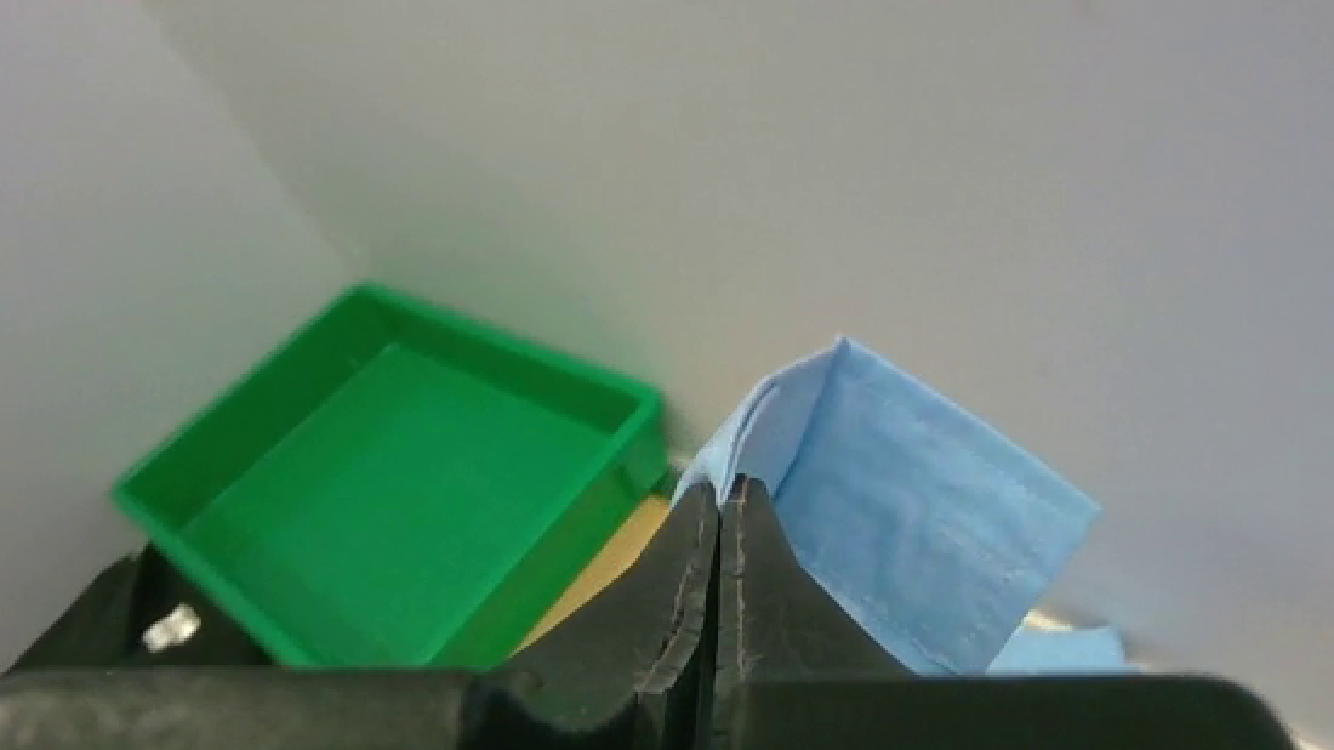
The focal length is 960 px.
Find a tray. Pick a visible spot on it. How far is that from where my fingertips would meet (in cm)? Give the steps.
Where the fingertips would meet: at (727, 505), depth ≈ 14.9 cm
Tray: at (226, 508), depth ≈ 70.7 cm
Forward = object depth - fingertip depth = 70.7 - 14.9 = 55.8 cm
Right of the fingertips ≈ -39.2 cm
Down from the fingertips ≈ 7.6 cm
Distance = √(forward² + right² + down²) = √(55.8² + (-39.2)² + 7.6²) = 68.6 cm
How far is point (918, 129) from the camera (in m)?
0.29
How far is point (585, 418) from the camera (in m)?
0.64
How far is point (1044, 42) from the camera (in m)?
0.24
